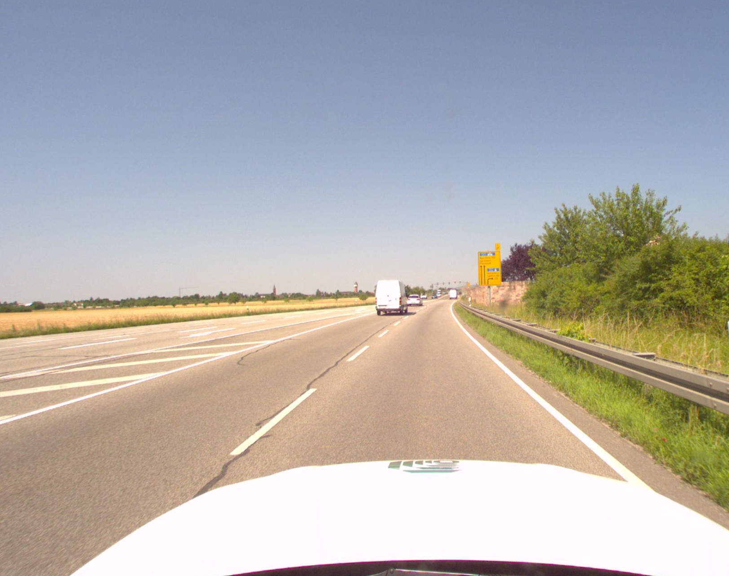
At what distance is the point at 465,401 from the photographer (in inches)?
241

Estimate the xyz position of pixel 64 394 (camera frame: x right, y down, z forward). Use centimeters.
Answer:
(-477, 170, 769)

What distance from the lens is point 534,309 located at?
23730mm

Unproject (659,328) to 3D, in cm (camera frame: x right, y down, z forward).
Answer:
(777, 105, 1053)

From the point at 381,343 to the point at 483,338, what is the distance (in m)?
3.62

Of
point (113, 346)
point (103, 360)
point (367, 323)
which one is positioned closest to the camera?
point (103, 360)

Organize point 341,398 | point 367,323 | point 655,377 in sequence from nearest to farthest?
point 655,377
point 341,398
point 367,323

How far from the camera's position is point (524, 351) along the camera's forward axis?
10.4m

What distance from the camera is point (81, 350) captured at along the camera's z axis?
14.2 meters

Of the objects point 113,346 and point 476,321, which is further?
point 476,321

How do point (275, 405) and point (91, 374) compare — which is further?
point (91, 374)

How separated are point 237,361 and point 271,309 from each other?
4309 centimetres

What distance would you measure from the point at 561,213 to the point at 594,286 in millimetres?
11808

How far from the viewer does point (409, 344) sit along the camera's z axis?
44.6 ft

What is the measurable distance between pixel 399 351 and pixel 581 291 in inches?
430

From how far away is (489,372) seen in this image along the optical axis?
828 cm

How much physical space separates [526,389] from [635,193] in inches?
655

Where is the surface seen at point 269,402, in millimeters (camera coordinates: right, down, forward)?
(-1341, 1661, 6598)

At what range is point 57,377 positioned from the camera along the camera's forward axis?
9.25 meters

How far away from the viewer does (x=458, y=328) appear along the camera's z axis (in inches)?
749

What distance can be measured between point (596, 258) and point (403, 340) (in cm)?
1084

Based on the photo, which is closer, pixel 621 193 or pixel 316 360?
pixel 316 360

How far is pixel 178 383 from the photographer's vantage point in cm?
823
